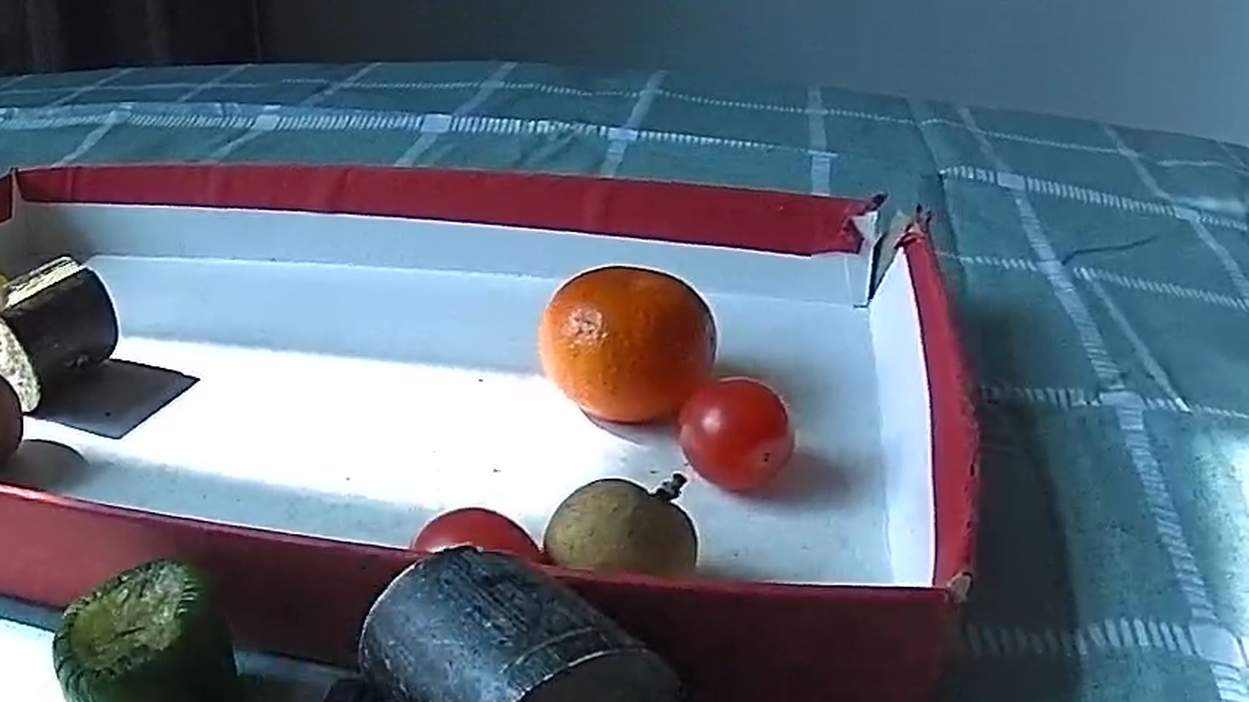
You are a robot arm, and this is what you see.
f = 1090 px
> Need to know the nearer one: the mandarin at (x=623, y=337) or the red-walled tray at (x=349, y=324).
the mandarin
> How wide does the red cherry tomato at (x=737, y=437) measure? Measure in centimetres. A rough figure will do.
around 3cm
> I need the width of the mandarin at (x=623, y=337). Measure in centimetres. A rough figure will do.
around 4cm
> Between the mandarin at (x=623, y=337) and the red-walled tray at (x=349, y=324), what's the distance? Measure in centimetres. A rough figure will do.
around 10cm
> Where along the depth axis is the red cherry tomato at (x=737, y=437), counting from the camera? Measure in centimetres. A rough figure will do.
around 24cm
